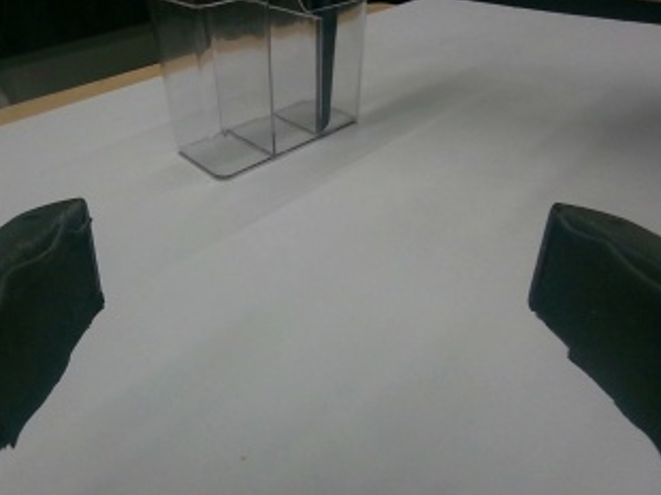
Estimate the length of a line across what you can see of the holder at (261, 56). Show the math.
Actual size ≈ 13.5 cm
Edge pixels: (165, 81), (359, 81)
Size in pixels = 359 − 165 = 194 px
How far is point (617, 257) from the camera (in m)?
0.067
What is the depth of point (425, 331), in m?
0.193
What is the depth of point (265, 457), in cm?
15.4
